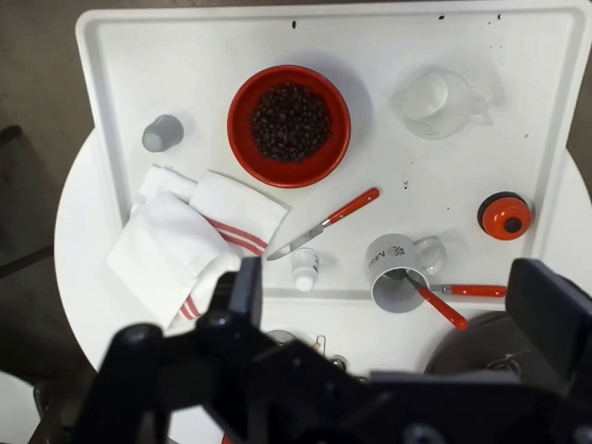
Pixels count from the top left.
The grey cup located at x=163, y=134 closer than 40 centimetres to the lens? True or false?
false
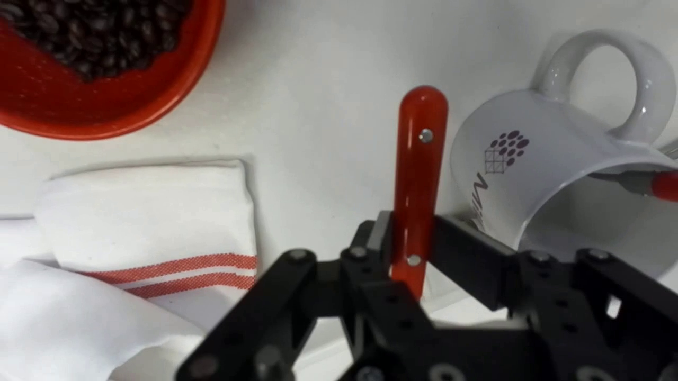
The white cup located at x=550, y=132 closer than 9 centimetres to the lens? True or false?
false
